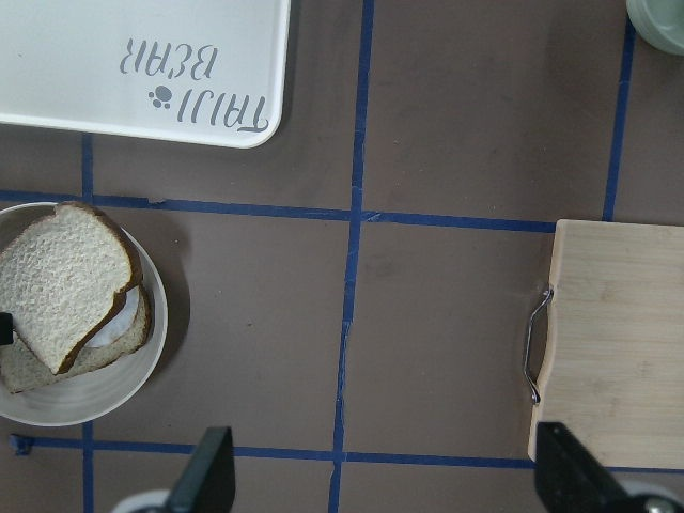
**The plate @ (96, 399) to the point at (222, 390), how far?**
Approximately 11.5 centimeters

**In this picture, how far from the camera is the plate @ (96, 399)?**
Approximately 46.3 centimeters

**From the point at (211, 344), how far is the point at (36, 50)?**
Approximately 30.3 centimeters

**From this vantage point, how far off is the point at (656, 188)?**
Approximately 46.5 centimeters

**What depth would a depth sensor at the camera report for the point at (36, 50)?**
Approximately 43.2 centimeters

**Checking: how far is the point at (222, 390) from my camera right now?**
Approximately 48.1 centimeters

